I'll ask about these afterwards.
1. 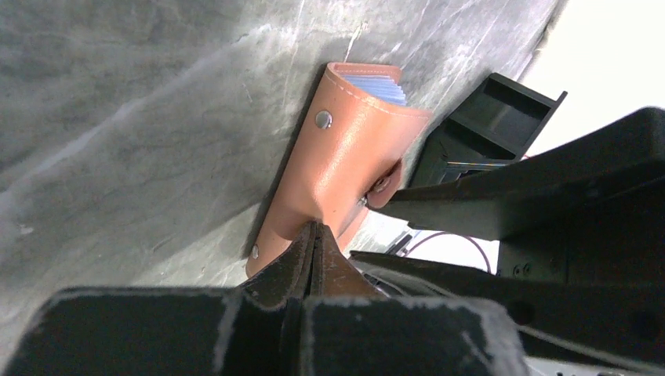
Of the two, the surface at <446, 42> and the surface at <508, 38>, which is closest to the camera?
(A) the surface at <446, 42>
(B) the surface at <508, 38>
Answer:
(A) the surface at <446, 42>
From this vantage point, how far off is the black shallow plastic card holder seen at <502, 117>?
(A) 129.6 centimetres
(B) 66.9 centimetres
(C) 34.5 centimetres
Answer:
(C) 34.5 centimetres
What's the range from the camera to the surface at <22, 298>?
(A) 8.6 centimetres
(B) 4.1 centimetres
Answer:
(A) 8.6 centimetres
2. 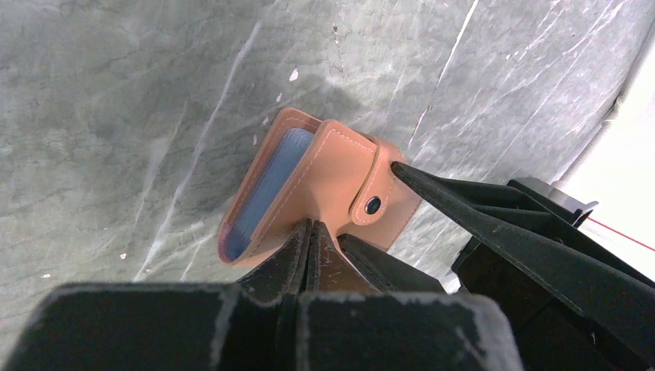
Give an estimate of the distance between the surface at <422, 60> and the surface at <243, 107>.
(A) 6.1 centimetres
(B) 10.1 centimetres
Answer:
(B) 10.1 centimetres
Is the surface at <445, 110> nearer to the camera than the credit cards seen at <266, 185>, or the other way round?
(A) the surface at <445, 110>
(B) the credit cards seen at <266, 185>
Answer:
(B) the credit cards seen at <266, 185>
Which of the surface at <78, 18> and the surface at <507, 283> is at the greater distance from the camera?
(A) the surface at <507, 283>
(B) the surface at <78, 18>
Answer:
(A) the surface at <507, 283>
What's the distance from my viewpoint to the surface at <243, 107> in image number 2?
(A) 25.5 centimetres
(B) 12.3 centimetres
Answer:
(B) 12.3 centimetres
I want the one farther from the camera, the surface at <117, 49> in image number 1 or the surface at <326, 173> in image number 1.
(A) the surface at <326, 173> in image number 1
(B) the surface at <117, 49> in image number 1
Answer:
(A) the surface at <326, 173> in image number 1
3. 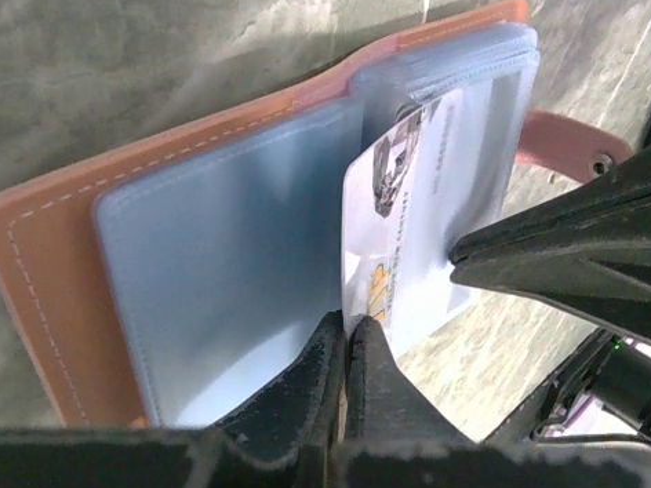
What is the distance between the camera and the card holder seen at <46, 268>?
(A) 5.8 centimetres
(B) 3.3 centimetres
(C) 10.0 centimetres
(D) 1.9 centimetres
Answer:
(C) 10.0 centimetres
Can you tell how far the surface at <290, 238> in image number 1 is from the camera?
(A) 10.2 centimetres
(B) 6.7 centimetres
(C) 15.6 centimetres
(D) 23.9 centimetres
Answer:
(C) 15.6 centimetres
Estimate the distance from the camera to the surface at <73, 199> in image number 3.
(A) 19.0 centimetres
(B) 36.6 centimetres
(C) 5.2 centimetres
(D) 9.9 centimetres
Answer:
(D) 9.9 centimetres
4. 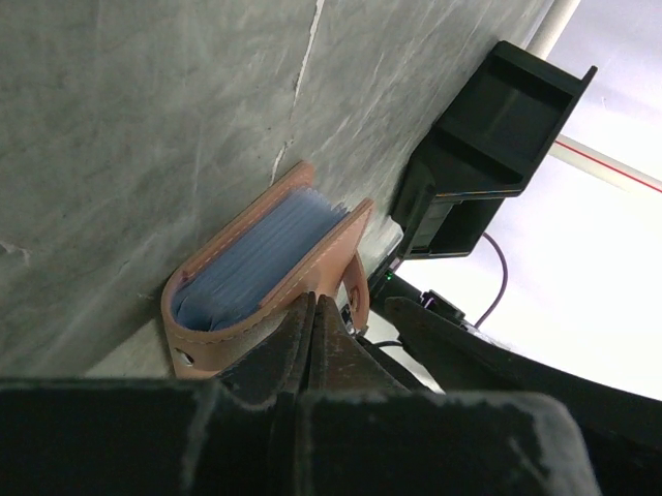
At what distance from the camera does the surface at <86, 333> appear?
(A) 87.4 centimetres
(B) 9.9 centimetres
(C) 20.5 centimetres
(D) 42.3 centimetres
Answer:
(B) 9.9 centimetres
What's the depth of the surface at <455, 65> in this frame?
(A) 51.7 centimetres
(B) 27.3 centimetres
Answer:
(B) 27.3 centimetres
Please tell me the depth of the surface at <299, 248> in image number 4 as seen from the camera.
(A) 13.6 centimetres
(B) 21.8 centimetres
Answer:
(A) 13.6 centimetres
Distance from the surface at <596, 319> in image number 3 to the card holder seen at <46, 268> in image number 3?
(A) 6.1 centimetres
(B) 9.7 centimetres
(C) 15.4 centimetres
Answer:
(C) 15.4 centimetres
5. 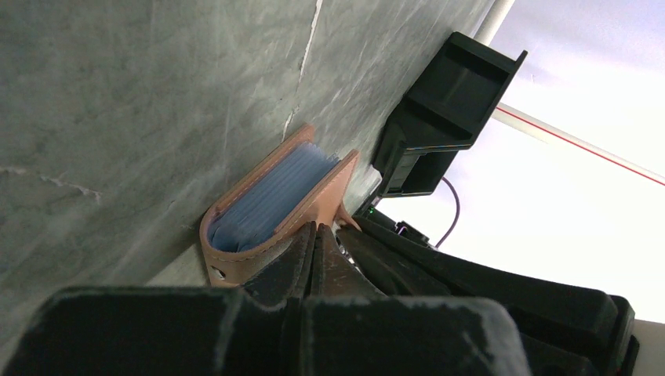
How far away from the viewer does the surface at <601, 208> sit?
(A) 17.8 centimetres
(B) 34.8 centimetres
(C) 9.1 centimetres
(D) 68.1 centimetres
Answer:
(D) 68.1 centimetres
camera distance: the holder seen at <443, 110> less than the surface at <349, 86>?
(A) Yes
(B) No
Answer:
(B) No
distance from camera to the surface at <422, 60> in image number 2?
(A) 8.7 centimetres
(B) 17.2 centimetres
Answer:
(B) 17.2 centimetres
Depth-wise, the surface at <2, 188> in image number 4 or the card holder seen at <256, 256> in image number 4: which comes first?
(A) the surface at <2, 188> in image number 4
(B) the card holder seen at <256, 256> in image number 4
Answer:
(A) the surface at <2, 188> in image number 4
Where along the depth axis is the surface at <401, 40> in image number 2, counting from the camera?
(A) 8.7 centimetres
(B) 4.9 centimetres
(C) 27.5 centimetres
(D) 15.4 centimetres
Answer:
(D) 15.4 centimetres
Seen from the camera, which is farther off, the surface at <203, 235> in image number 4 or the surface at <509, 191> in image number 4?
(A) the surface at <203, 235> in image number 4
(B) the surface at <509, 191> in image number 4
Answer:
(B) the surface at <509, 191> in image number 4
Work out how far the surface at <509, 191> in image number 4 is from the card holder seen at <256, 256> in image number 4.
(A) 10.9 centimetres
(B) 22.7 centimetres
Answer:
(B) 22.7 centimetres
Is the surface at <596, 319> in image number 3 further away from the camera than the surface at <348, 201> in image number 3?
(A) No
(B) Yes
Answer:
(B) Yes
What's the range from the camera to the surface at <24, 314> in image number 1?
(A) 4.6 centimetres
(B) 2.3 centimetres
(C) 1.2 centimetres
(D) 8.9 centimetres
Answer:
(D) 8.9 centimetres
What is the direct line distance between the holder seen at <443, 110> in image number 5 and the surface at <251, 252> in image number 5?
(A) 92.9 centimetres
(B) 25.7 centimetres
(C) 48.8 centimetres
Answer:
(B) 25.7 centimetres
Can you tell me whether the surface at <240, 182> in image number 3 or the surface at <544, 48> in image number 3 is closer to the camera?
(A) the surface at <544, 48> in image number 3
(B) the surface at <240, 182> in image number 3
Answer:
(B) the surface at <240, 182> in image number 3
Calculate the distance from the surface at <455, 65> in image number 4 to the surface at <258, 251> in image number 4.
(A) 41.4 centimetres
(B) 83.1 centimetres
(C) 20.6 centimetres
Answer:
(C) 20.6 centimetres
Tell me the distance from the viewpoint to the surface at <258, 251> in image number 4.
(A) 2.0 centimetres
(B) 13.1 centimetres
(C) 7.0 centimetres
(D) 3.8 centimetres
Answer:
(B) 13.1 centimetres
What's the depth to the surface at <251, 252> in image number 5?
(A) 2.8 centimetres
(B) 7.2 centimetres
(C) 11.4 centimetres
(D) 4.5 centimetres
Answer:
(C) 11.4 centimetres
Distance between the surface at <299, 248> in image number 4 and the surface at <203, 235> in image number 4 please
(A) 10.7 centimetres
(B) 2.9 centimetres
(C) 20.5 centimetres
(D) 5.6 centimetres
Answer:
(B) 2.9 centimetres
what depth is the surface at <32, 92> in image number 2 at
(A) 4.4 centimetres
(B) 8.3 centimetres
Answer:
(B) 8.3 centimetres
